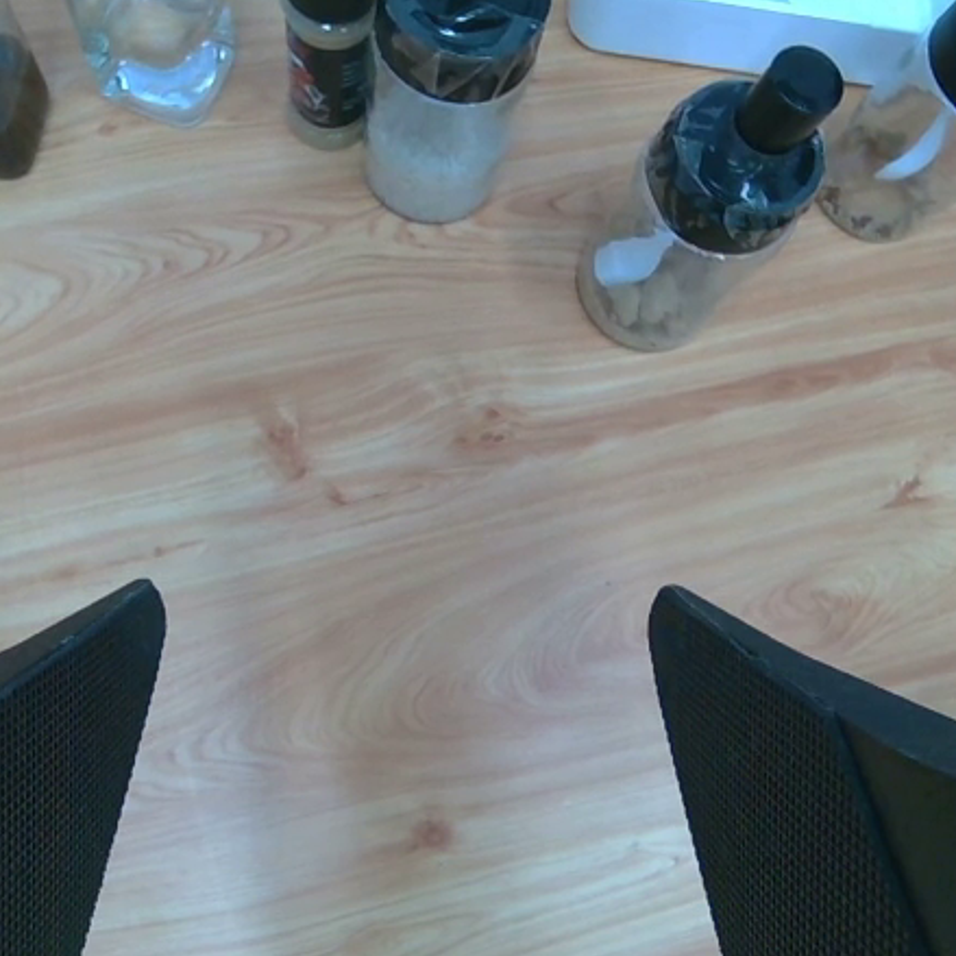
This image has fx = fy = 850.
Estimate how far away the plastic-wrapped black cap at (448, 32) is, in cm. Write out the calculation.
Real span: about 5.8 cm
Edge pixels: (375, 32), (541, 32)
Span in the image = 541 - 375 = 166 px
Distance = focal length * real span / span in the image = 850 * 5.8 / 166 = 29.7 cm
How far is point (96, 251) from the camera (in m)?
0.376
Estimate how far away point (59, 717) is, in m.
0.106
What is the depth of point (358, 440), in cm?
36.8
